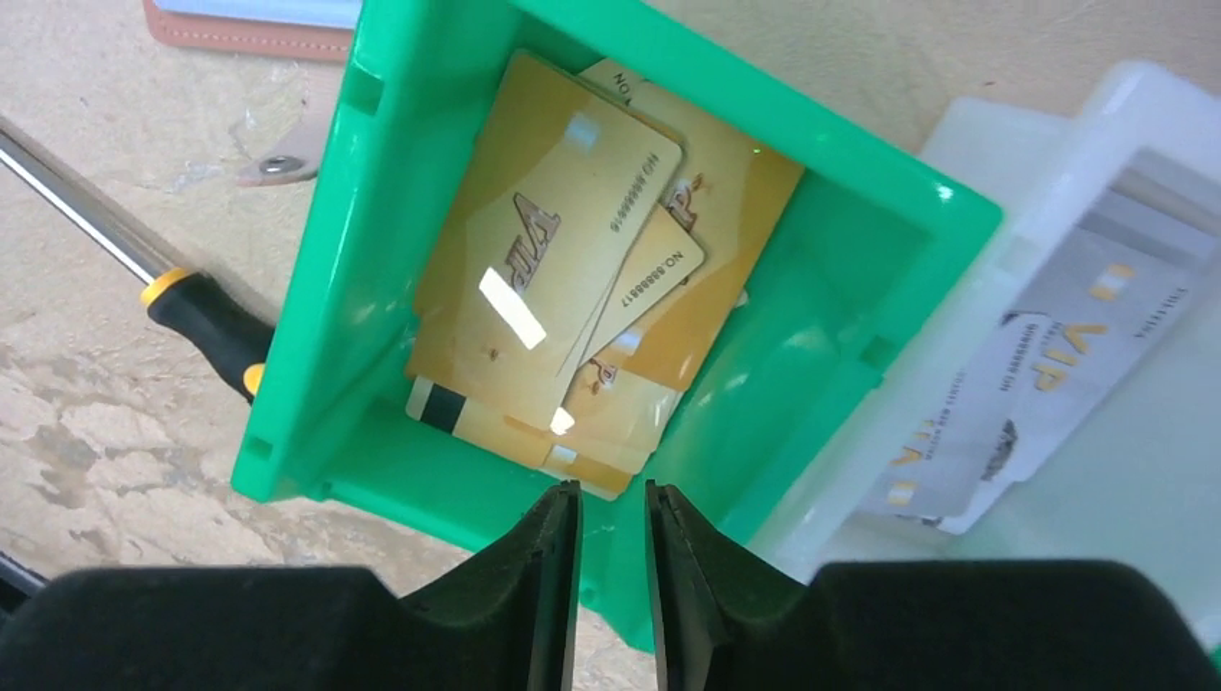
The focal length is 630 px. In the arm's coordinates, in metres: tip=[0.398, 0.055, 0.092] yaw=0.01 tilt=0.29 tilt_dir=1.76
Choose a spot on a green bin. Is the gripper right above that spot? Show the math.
Green bin: at (879, 244)
Going straight down, the gripper lands at: (625, 334)
Offset right in the image ≈ 0.057 m
Offset up in the image ≈ 0.049 m
Image right, in the arm's axes = (cos(yaw), sin(yaw)) = (cos(0.01), sin(0.01)) = (1.000, 0.010)
Image up, in the arm's axes = (-sin(yaw), cos(yaw)) = (-0.010, 1.000)
Move = offset right * image right + offset up * image up = 0.057 * (1.000, 0.010) + 0.049 * (-0.010, 1.000) = (0.057, 0.050) m
Target = tip + move = (0.398, 0.055) + (0.057, 0.050) = (0.455, 0.105) m
Distance to move = sqrt(0.057^2 + 0.050^2) = 0.076 m
Lined up (within 0.02 m)? 0.076 >= 0.02, so no
